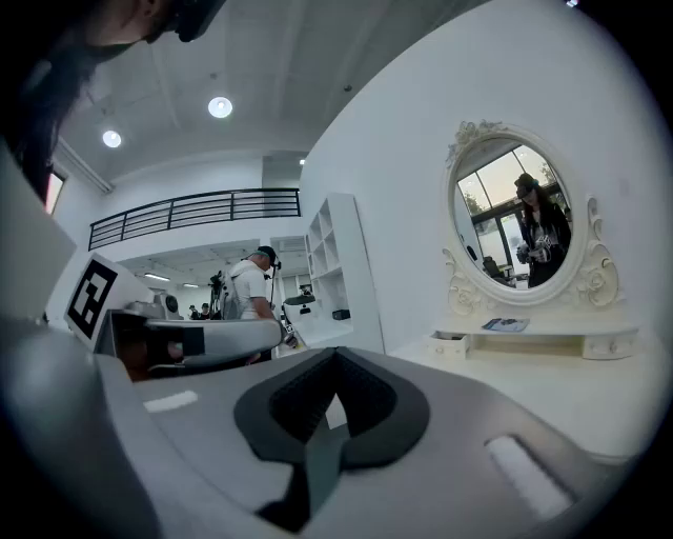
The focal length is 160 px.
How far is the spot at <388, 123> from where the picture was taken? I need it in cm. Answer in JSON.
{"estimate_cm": 81.8}
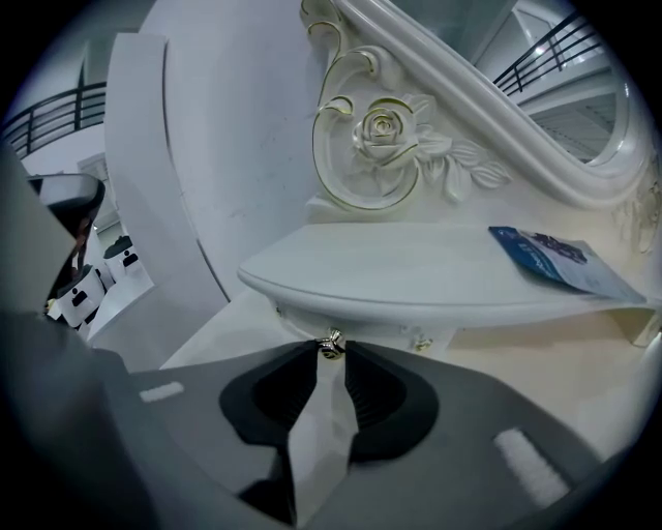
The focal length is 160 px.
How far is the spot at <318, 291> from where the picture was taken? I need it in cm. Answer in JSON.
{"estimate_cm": 8.8}
